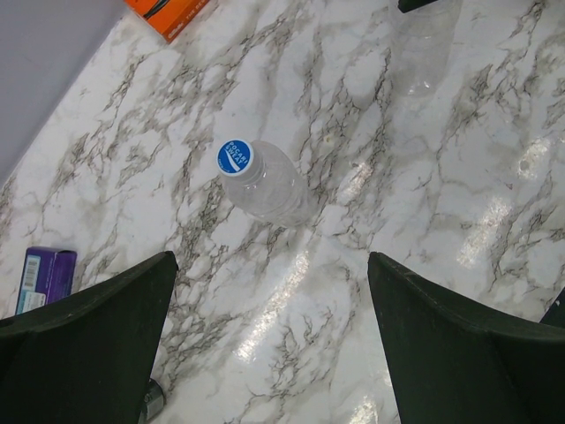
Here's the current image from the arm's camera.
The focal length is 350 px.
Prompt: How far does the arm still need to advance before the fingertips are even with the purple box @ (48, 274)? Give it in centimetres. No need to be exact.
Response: Around 15 centimetres to go.

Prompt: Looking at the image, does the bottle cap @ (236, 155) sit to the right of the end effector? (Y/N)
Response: N

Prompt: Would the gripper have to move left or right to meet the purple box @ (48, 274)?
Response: Looks like left.

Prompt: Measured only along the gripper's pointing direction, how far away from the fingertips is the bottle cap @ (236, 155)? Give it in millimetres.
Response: I'd say 108 millimetres.

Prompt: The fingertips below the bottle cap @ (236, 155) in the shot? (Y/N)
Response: Y.

